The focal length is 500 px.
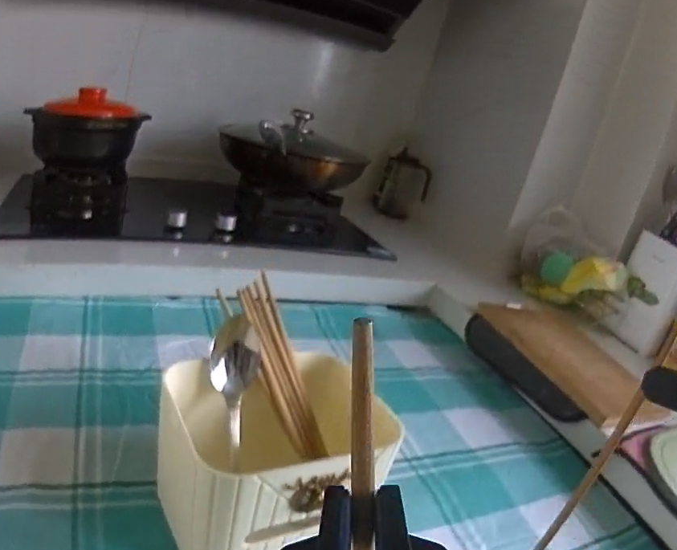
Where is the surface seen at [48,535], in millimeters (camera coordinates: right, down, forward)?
(-232, 190, 299)

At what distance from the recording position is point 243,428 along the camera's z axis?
38.0 centimetres

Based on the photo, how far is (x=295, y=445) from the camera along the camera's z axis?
15.35 inches

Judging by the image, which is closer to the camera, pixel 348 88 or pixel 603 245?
pixel 603 245

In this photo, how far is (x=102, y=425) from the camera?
17.12 inches

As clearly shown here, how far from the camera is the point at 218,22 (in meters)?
1.071

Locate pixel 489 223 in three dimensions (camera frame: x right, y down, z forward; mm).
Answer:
(342, -126, 1100)

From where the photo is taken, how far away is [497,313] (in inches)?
31.15

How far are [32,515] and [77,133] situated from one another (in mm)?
651

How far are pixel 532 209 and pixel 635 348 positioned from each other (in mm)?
381

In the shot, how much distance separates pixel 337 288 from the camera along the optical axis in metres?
0.820

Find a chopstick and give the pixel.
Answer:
(362, 405)

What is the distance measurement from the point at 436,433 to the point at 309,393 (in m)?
0.225

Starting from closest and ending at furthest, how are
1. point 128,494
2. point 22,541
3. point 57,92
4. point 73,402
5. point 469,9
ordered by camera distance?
point 22,541 → point 128,494 → point 73,402 → point 57,92 → point 469,9

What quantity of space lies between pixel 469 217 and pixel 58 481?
102.5 cm

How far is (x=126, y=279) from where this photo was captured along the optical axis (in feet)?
2.153

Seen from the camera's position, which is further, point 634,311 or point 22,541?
point 634,311

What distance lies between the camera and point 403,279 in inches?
34.56
